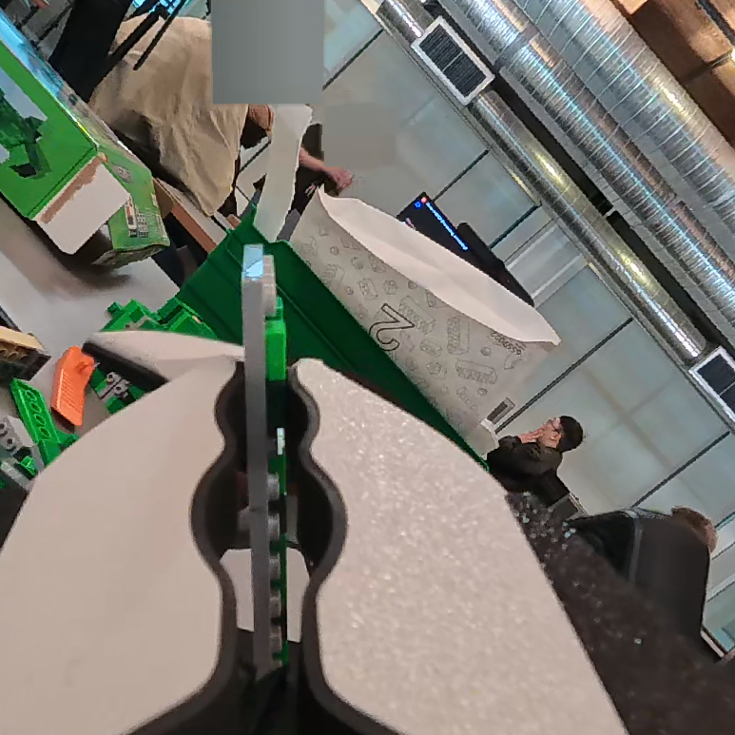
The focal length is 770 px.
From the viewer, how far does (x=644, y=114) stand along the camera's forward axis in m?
4.917

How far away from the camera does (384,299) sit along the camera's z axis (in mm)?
579

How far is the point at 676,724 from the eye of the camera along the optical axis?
0.071m

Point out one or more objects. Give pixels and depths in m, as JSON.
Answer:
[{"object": "flat grey studded plastic plate", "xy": [256, 427], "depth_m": 0.121}]

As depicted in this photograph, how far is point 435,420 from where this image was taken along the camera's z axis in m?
0.616

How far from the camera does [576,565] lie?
87 mm

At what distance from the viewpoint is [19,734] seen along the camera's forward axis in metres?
0.061

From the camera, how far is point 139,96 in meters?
2.097

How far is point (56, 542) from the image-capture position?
8.2 centimetres

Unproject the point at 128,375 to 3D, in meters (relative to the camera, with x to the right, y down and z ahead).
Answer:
(-0.068, 0.003, 0.206)
